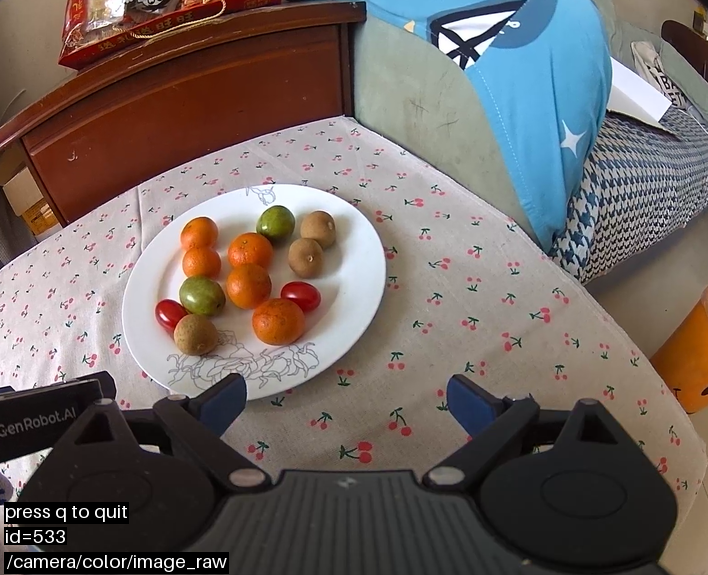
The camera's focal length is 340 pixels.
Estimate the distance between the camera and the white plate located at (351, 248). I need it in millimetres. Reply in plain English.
The white plate located at (351, 248) has a depth from the camera of 252 millimeters.

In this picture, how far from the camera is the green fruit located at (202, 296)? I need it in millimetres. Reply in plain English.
The estimated depth of the green fruit located at (202, 296) from the camera is 206 millimeters.

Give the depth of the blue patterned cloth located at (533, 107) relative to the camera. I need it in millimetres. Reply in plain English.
The blue patterned cloth located at (533, 107) lies at roughly 193 millimeters from the camera.

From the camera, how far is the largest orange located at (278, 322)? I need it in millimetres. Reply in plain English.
The largest orange located at (278, 322) appears at a camera distance of 188 millimeters.

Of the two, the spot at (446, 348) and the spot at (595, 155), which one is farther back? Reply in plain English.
Of the pair the spot at (446, 348) and the spot at (595, 155), the one farther out is the spot at (595, 155).

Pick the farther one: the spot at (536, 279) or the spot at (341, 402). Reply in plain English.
Of the spot at (536, 279) and the spot at (341, 402), the one sitting further away is the spot at (536, 279).

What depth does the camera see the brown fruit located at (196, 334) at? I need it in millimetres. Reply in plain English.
The camera sees the brown fruit located at (196, 334) at a depth of 188 millimeters.

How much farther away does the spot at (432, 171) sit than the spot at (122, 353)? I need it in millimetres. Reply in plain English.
The depth of the spot at (432, 171) exceeds that of the spot at (122, 353) by 113 millimeters.

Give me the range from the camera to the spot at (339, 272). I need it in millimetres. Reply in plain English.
The depth of the spot at (339, 272) is 241 millimeters.

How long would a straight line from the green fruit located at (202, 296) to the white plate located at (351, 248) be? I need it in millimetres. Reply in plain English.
The Euclidean distance from the green fruit located at (202, 296) to the white plate located at (351, 248) measures 113 millimeters.

